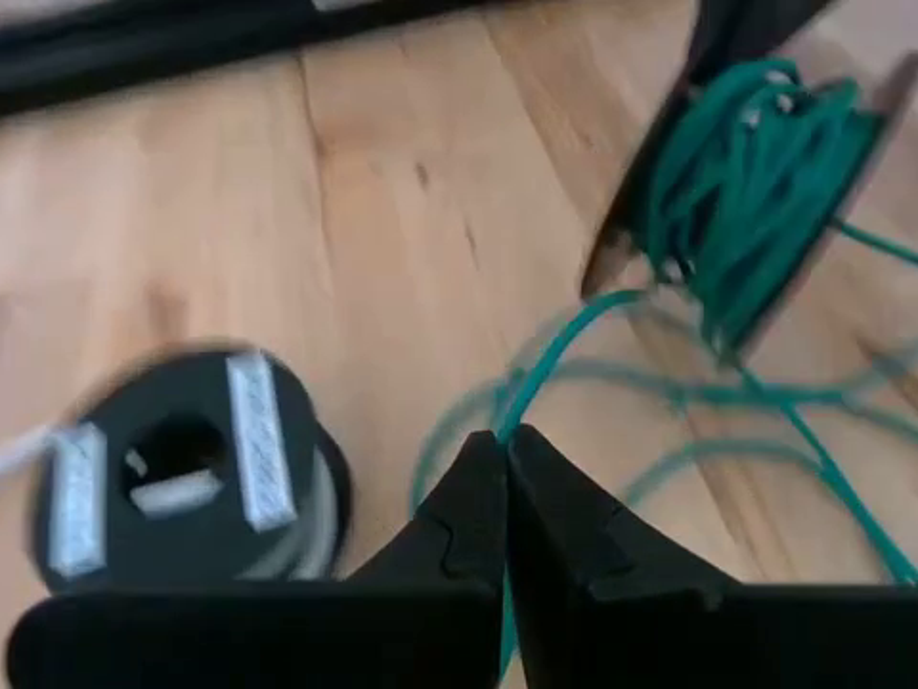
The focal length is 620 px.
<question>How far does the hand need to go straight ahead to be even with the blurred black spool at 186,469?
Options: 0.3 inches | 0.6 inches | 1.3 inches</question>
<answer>1.3 inches</answer>
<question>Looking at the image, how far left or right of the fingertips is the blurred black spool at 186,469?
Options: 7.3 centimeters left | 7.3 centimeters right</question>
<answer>7.3 centimeters left</answer>
